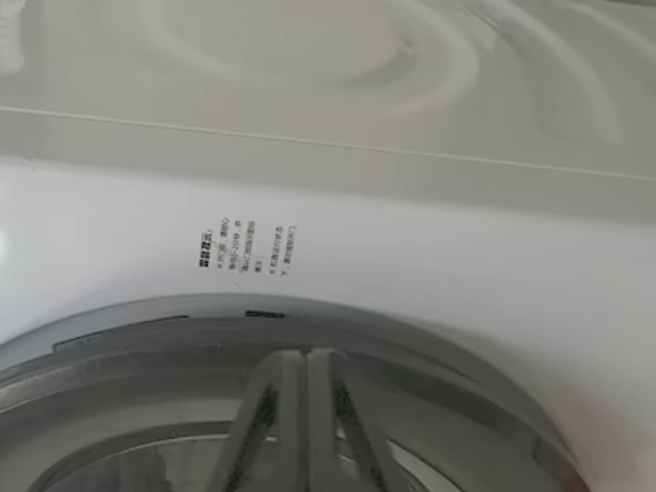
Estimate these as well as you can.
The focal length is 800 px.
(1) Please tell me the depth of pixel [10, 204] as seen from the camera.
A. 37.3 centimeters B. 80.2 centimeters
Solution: A.
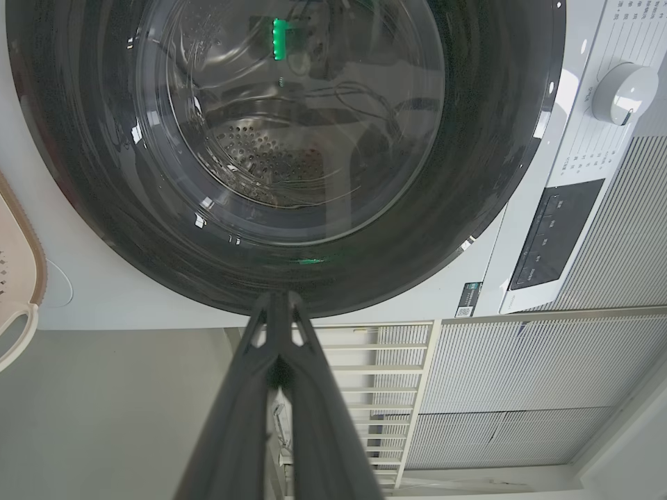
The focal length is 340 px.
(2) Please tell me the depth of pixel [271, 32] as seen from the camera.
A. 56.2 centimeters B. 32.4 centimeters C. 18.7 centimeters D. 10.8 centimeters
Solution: B.
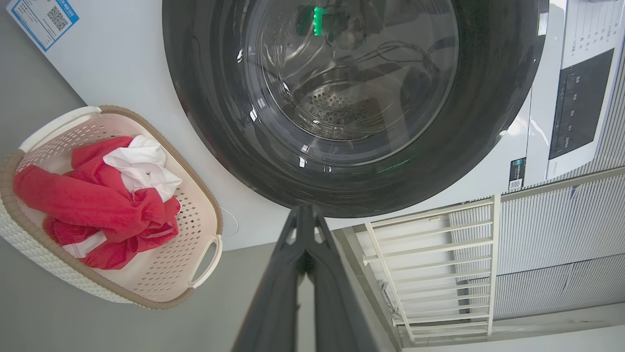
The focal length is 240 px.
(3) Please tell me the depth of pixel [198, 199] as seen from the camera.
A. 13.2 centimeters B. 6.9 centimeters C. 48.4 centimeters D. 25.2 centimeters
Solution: C.
